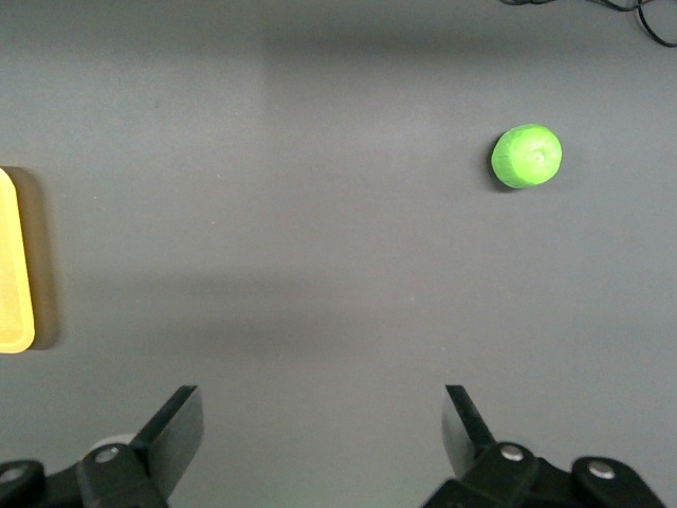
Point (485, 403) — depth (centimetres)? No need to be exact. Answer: around 59 centimetres
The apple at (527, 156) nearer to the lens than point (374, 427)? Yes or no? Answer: yes
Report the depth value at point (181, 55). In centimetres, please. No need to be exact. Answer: around 51 centimetres
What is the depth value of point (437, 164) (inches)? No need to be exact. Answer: around 21 inches
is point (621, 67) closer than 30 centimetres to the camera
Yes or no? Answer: no
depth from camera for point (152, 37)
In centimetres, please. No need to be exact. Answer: around 50 centimetres
